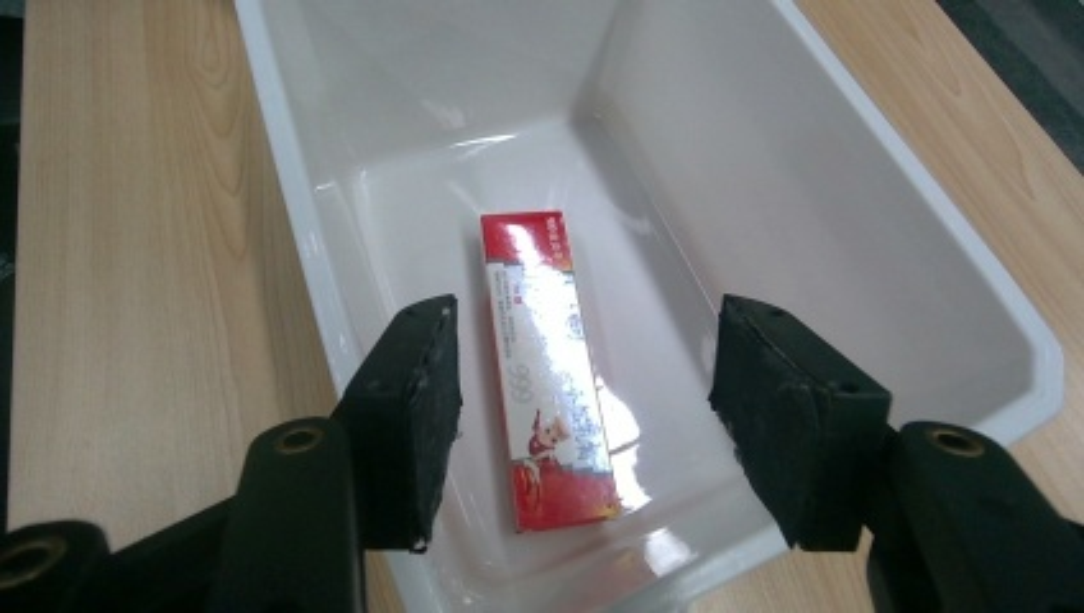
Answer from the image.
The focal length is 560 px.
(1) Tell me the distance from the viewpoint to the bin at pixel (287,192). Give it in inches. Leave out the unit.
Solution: 5.7
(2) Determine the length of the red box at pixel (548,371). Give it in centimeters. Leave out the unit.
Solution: 14.2
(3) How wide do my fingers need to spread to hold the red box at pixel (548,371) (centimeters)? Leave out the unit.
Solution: 3.9
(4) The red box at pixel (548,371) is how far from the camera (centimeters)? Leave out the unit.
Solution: 24.0
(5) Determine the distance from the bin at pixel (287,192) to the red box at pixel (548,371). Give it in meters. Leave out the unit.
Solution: 0.131
